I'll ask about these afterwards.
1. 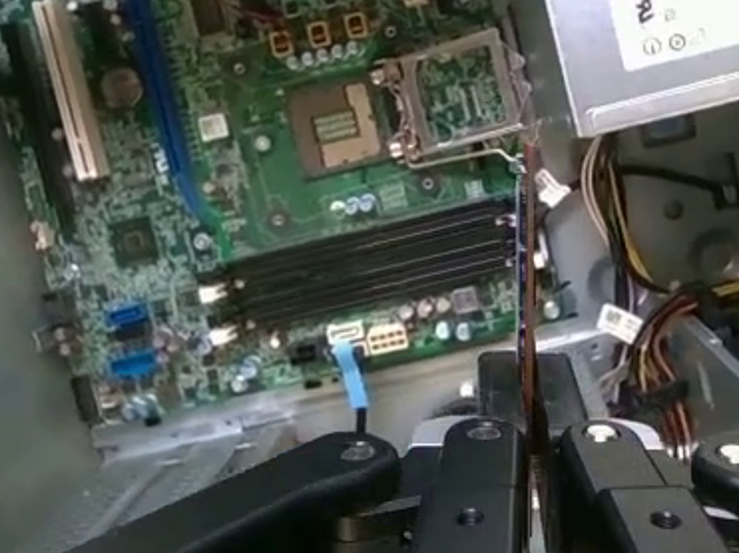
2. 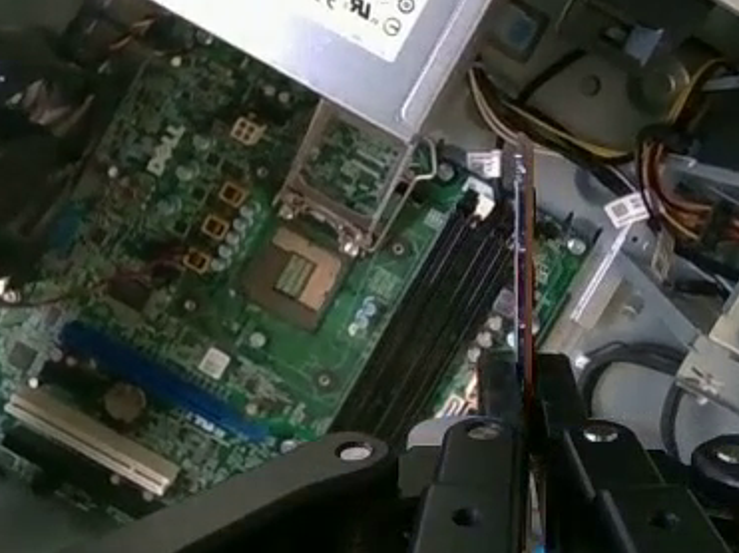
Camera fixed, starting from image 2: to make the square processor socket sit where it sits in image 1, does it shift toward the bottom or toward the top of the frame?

Toward the top

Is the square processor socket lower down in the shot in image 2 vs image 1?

Yes

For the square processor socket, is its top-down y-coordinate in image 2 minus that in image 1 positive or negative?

Positive

